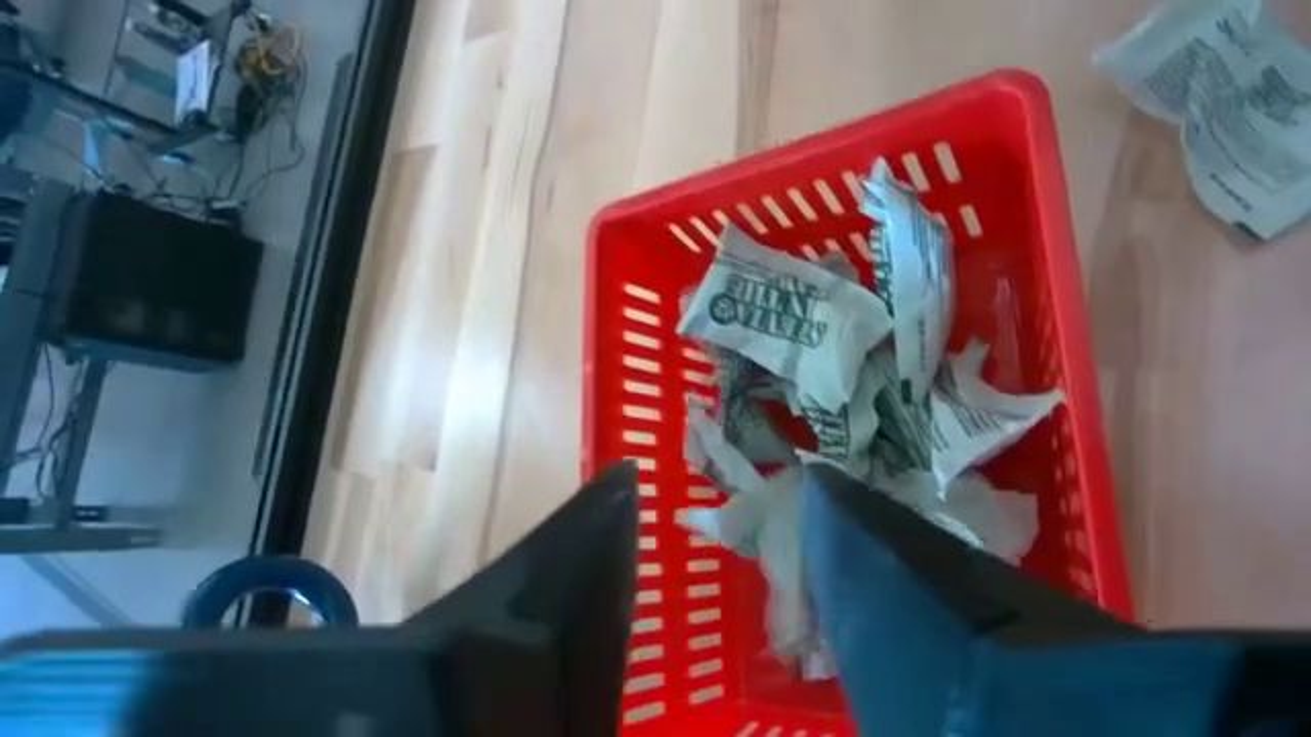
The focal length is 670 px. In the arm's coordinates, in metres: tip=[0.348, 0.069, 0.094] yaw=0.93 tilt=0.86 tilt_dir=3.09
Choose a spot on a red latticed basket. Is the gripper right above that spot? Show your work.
Red latticed basket: pixel (1072, 387)
Spot straight below the gripper: (878, 535)
Offset right in the picture ≈ 0.052 m
Offset up in the picture ≈ 0.017 m
Picture right, in the arm's axes = (cos(yaw), sin(yaw)) = (cos(0.93), sin(0.93)) = (0.598, 0.802)
Picture up, in the arm's axes = (-sin(yaw), cos(yaw)) = (-0.802, 0.598)
Move = offset right × picture right + offset up × picture up = 0.052 × (0.598, 0.802) + 0.017 × (-0.802, 0.598) = (0.017, 0.052) m
New position = tip + move = (0.348, 0.069) + (0.017, 0.052) = (0.365, 0.121) m
Distance to move = √(0.017² + 0.052²) = 0.055 m
Lined up (within 0.02 m)? 0.055 ≥ 0.02, so no
